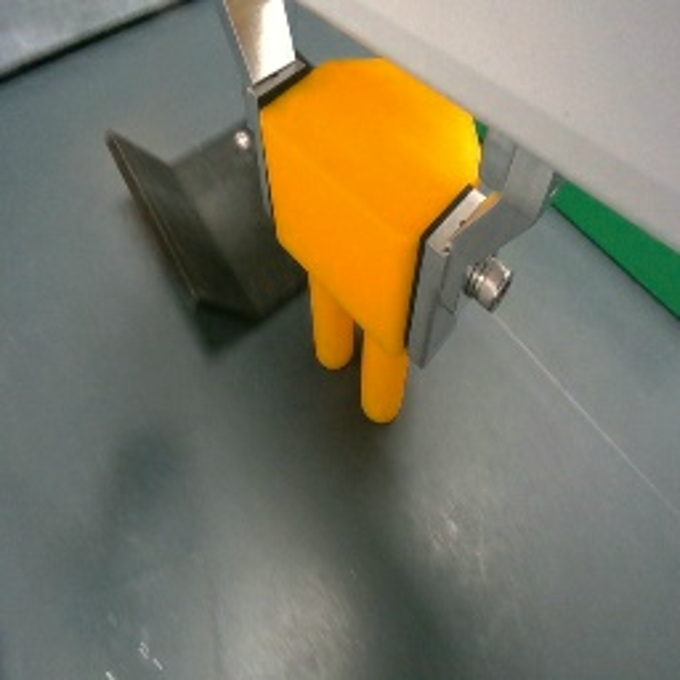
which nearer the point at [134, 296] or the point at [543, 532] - The point at [543, 532]
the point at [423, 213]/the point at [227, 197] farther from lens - The point at [227, 197]
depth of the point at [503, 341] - 21.0 centimetres
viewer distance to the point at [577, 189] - 23.2 centimetres
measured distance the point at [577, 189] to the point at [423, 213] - 16.6 centimetres
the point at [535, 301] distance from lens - 22.0 centimetres
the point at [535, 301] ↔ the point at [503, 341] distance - 2.8 centimetres
